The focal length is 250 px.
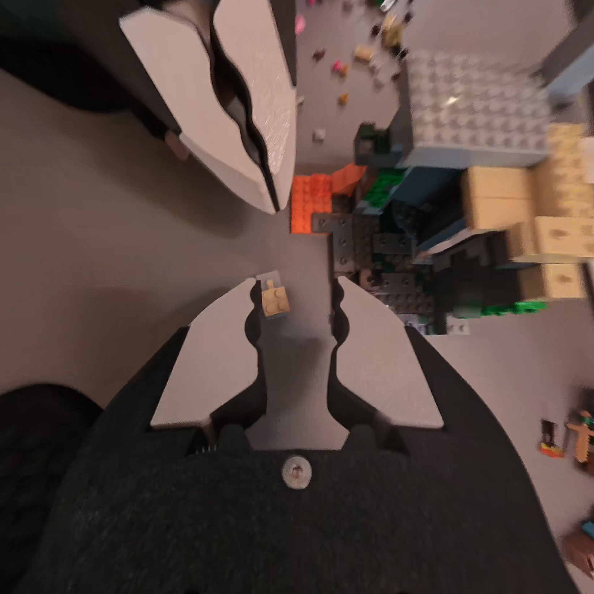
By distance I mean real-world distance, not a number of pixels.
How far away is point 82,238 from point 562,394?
38.9cm

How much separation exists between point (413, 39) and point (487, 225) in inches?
9.66

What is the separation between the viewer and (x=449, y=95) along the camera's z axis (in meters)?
0.11

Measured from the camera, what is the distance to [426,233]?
0.19 meters

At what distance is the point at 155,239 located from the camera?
19.1cm

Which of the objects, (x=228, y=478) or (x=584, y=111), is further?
(x=584, y=111)

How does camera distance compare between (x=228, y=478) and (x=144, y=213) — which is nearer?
(x=228, y=478)

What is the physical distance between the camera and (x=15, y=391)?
15.8 cm

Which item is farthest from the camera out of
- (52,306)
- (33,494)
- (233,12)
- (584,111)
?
(584,111)

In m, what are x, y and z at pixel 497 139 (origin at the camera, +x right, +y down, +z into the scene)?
(0.090, -0.070, 0.111)

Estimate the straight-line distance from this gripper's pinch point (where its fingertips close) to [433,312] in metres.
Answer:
0.12

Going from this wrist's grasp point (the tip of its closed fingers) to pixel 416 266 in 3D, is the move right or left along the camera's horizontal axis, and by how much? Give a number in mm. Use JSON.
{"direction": "right", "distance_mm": 96}

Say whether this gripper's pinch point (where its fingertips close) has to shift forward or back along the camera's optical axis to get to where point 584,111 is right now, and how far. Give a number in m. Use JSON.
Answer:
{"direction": "forward", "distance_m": 0.096}

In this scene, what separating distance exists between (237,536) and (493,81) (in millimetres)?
189

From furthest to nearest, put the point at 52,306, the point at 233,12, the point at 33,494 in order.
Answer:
the point at 52,306 → the point at 33,494 → the point at 233,12

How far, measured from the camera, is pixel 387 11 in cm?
23.9

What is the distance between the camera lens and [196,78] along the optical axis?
4.30 inches

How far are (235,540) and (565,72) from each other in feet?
0.66

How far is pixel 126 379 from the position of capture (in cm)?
17.4

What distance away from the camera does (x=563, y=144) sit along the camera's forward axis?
0.11m

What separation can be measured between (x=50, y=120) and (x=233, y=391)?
277mm

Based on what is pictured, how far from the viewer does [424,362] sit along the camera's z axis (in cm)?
7.8

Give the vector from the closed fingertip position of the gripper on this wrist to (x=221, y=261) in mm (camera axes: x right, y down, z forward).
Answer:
(-59, -19, 48)

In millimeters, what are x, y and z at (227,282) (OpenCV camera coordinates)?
(-53, -11, 190)

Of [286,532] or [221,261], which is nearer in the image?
[286,532]

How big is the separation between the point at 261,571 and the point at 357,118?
0.906 ft

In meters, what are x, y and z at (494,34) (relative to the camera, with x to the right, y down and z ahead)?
(0.195, -0.258, 0.245)
